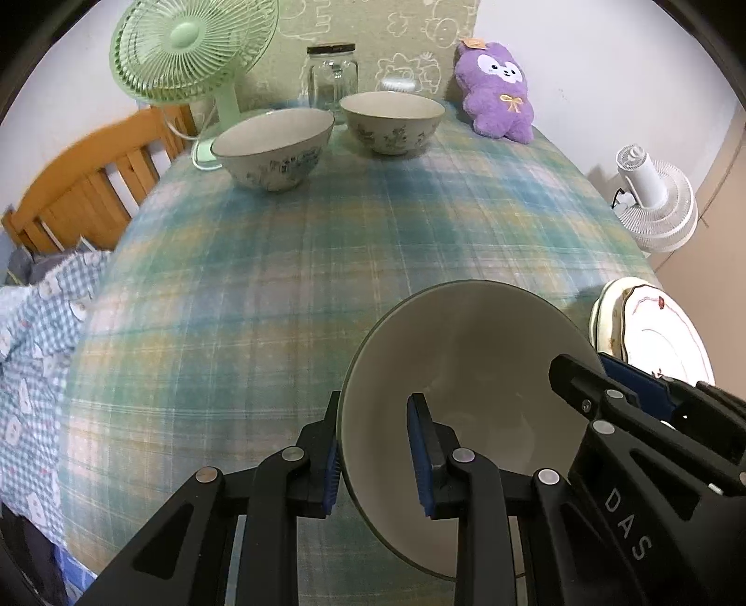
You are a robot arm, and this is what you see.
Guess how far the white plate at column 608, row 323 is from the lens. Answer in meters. 0.154 meters
